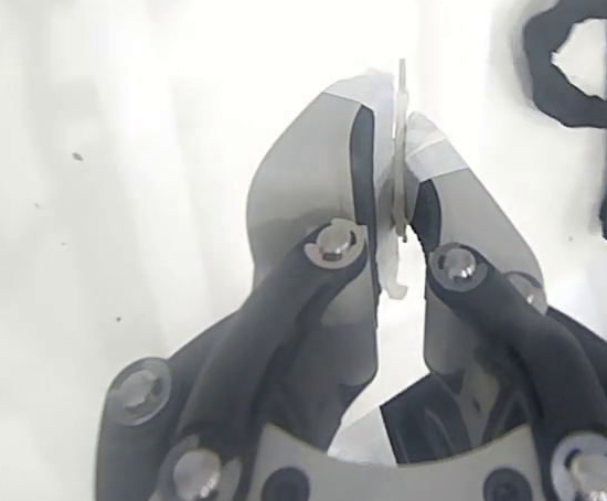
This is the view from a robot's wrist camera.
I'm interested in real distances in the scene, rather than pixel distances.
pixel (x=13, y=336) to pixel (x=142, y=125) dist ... 109 mm
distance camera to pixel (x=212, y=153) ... 240 mm
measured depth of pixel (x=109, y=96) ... 214 mm
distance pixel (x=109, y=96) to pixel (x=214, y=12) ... 53 mm
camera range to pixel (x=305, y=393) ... 89 mm
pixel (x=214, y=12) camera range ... 208 mm
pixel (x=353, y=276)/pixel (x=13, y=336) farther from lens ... pixel (x=13, y=336)
